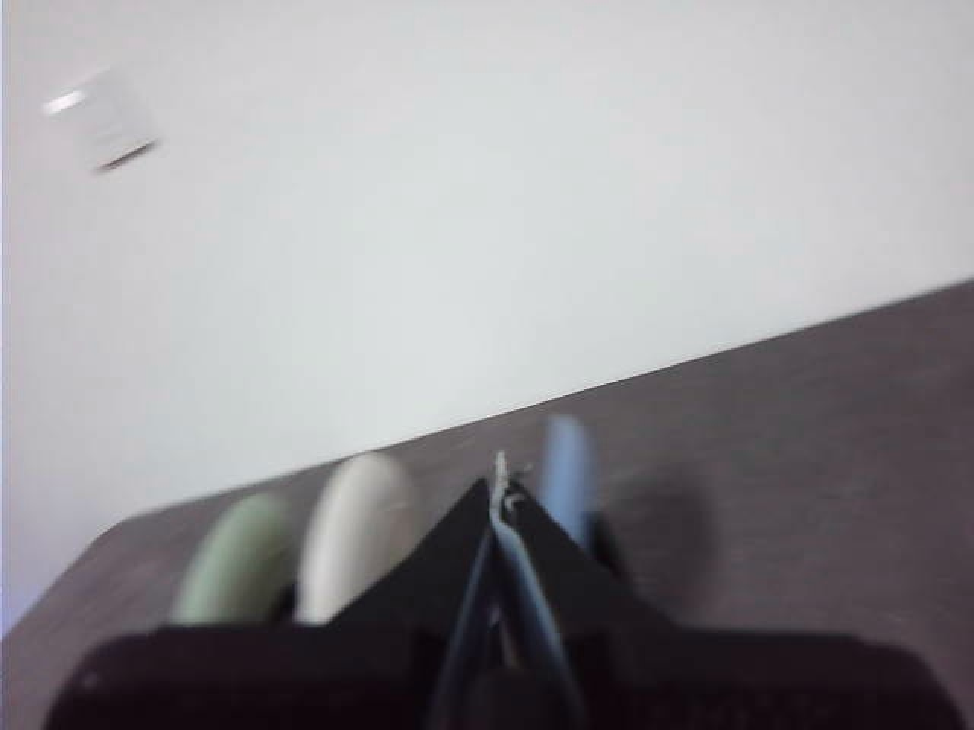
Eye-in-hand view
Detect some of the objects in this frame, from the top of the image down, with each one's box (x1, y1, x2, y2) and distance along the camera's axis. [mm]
white wall switch: [44, 70, 158, 170], 799 mm
white rounded object: [295, 453, 426, 624], 489 mm
green rounded object: [170, 494, 297, 625], 532 mm

